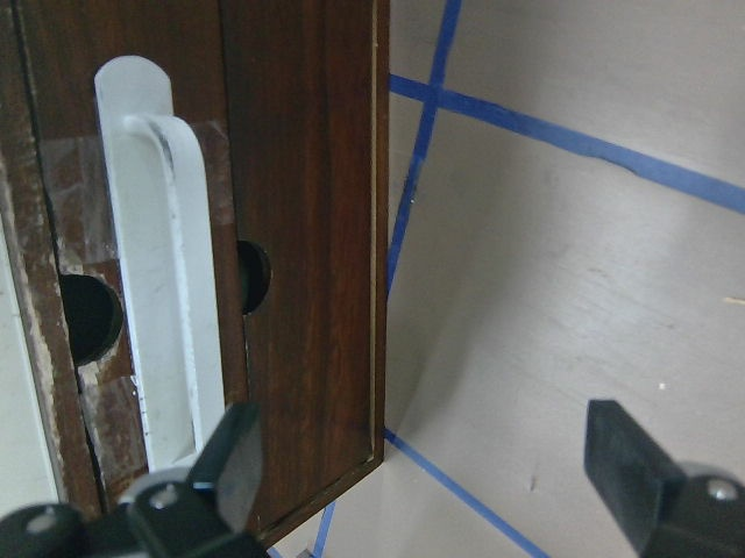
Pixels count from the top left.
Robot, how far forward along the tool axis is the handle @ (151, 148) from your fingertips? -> Approx. 0.064 m.
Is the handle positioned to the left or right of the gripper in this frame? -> Left.
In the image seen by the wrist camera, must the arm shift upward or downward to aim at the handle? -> Up.
